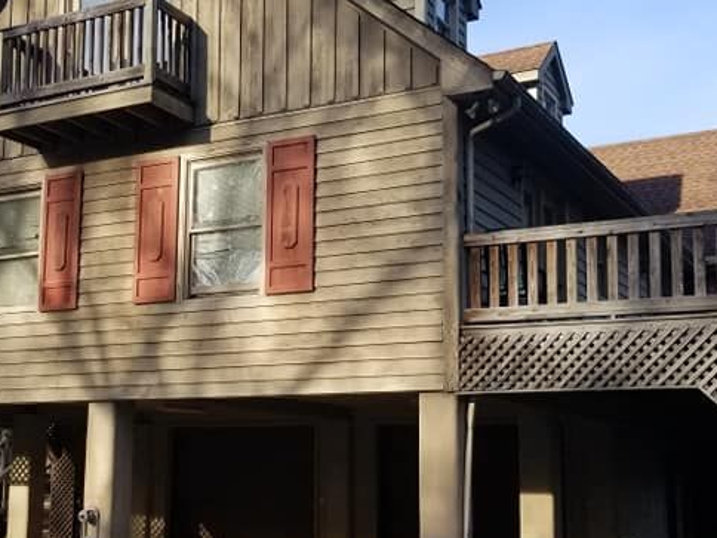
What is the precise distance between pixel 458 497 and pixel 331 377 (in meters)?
1.75

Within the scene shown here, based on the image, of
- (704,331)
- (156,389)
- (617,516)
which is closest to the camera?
(704,331)

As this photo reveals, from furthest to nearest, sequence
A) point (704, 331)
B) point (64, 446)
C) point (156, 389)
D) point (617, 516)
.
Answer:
1. point (64, 446)
2. point (617, 516)
3. point (156, 389)
4. point (704, 331)

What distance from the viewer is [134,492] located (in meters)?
18.2

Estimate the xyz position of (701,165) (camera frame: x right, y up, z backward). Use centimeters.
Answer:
(682, 206, -2155)

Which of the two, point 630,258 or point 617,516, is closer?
point 630,258

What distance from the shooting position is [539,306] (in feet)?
32.5

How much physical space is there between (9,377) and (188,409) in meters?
3.07

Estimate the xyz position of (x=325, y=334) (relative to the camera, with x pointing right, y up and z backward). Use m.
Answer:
(-0.34, -0.66, -10.67)

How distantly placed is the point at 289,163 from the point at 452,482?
12.2 ft

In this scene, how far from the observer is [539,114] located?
36.5ft

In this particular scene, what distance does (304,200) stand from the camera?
1097 cm

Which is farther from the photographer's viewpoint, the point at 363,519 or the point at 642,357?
the point at 363,519

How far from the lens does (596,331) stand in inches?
378

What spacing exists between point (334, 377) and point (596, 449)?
16.9 ft

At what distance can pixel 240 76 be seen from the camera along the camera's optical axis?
11.7 meters

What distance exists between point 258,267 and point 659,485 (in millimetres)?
8372

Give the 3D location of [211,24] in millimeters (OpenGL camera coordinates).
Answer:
(-1674, 2763, -11956)

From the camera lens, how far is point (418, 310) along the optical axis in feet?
33.7

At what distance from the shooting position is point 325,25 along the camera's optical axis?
36.9 feet

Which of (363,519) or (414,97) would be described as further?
(363,519)

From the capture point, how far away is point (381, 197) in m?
10.7

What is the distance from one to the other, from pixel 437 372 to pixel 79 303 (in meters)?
4.62
